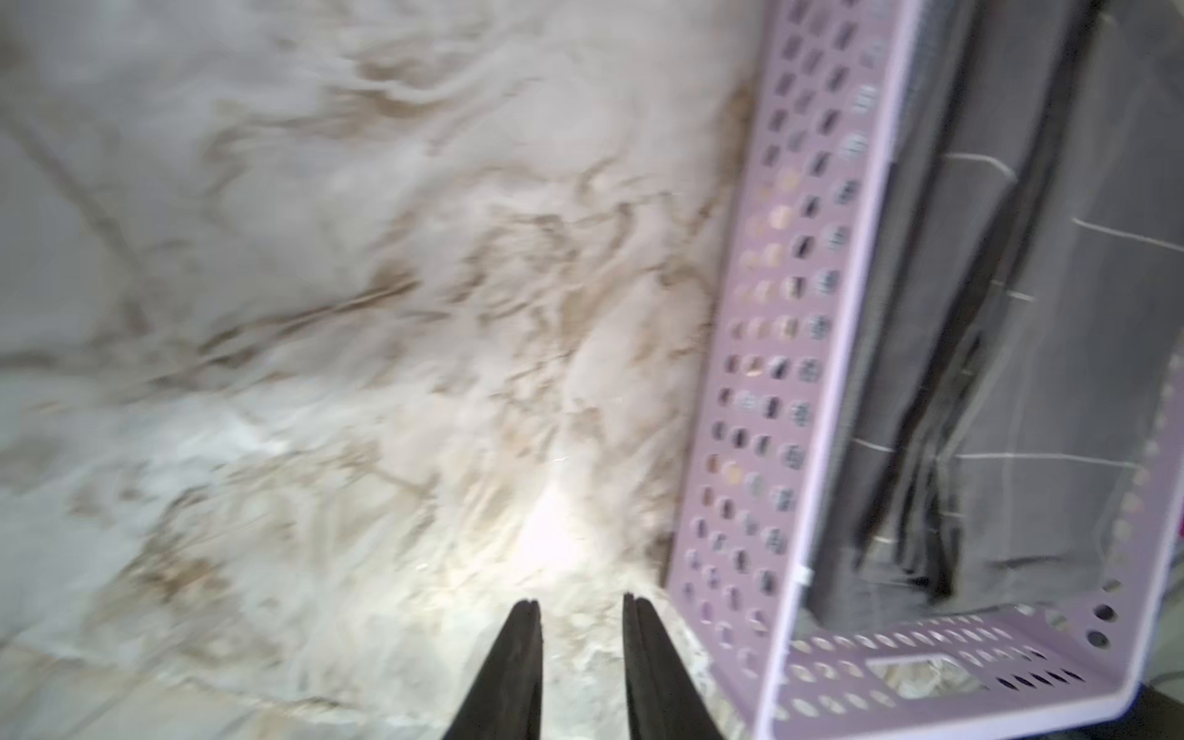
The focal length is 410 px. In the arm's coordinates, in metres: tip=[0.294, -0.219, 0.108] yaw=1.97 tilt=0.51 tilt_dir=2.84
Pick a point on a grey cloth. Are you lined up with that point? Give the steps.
Grey cloth: at (1021, 319)
Where the gripper would land: (514, 478)
Offset right in the picture: about 0.190 m
Offset up in the picture: about 0.065 m
Picture right, in the arm's axes = (cos(yaw), sin(yaw)) = (cos(1.97), sin(1.97)) = (-0.389, 0.921)
Picture up, in the arm's axes = (-sin(yaw), cos(yaw)) = (-0.921, -0.389)
Move = offset right * picture right + offset up * picture up = 0.190 * (-0.389, 0.921) + 0.065 * (-0.921, -0.389) = (-0.134, 0.150) m
Target = tip + move = (0.294, -0.219) + (-0.134, 0.150) = (0.160, -0.069) m
Length of the move = sqrt((-0.134)^2 + 0.150^2) = 0.201 m
Lined up (within 0.02 m)? 0.201 >= 0.02, so no
